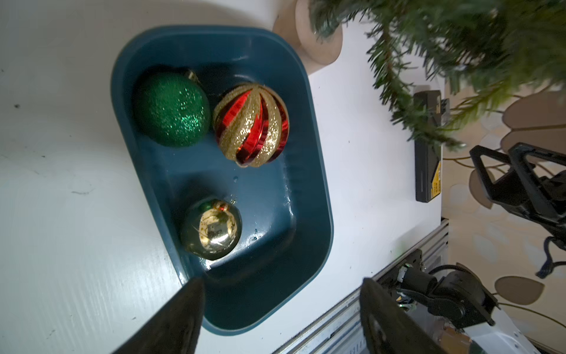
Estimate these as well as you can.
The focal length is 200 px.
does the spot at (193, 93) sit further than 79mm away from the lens Yes
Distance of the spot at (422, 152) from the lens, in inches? 18.4in, roughly.
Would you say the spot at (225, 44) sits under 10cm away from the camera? No
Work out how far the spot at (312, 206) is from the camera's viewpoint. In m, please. Around 0.250m.
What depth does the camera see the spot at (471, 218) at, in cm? The spot at (471, 218) sits about 59.7cm away.
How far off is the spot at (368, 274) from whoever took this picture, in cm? About 40.5cm from the camera.
